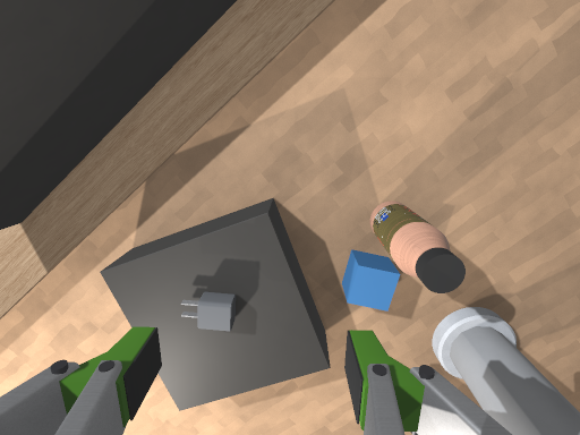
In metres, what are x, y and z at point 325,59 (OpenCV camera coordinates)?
(0.035, -0.153, 0.306)

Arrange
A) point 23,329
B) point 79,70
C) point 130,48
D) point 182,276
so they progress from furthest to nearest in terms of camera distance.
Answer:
point 130,48 → point 79,70 → point 23,329 → point 182,276

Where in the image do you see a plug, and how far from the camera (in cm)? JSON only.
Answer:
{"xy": [213, 310], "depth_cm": 28.7}

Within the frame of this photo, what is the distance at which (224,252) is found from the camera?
295 millimetres

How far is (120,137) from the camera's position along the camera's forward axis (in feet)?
3.210

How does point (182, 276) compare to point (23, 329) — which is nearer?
point (182, 276)

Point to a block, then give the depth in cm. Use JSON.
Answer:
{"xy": [369, 280], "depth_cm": 32.1}

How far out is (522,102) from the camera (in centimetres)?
31.2

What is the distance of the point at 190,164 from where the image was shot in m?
0.337

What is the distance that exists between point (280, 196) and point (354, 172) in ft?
0.271

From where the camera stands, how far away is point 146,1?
0.608m

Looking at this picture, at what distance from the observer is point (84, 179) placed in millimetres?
1018

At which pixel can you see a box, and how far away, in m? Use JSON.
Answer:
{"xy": [262, 305], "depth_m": 0.309}

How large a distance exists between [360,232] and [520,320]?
0.737 feet

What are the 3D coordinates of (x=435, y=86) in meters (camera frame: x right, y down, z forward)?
(0.143, -0.129, 0.310)

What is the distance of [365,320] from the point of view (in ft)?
1.257

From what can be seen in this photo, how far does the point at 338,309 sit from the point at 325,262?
0.064m

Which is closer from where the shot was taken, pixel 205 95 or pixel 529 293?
pixel 529 293

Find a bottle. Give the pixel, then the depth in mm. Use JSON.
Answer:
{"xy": [417, 247], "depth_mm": 239}

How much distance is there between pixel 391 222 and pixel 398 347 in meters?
0.192

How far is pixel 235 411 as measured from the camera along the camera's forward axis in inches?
16.79
